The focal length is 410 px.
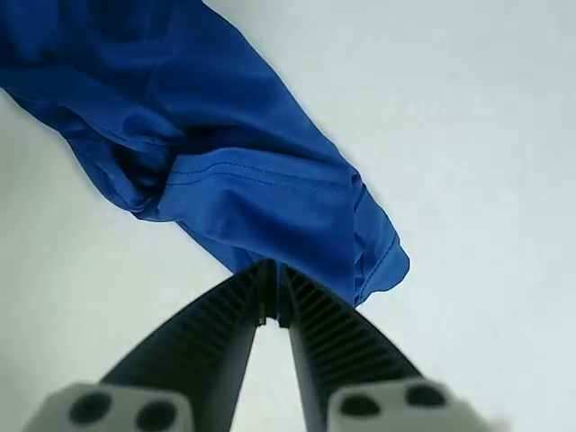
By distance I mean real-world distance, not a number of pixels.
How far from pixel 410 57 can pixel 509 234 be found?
0.155m

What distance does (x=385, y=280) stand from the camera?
0.283 metres

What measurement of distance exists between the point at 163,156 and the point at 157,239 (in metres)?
0.050

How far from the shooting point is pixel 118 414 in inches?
2.77

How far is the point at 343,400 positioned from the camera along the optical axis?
75 millimetres

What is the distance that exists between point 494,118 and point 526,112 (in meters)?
0.029

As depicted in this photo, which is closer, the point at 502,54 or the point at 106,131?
the point at 106,131

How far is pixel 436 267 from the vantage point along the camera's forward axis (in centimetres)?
30.2

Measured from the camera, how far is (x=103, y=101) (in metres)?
0.225

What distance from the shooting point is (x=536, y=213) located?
0.319 metres

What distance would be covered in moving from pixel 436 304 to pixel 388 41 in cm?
19.0

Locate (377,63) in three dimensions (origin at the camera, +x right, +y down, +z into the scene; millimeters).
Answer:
(63, -97, 271)

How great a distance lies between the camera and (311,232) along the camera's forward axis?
262 millimetres

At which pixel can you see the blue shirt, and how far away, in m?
(235, 180), 0.245 m

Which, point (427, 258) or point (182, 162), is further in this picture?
point (427, 258)

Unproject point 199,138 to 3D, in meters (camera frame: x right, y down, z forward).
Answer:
(-0.050, -0.043, 0.243)

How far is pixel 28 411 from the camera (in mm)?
238

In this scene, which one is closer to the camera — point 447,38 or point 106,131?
point 106,131
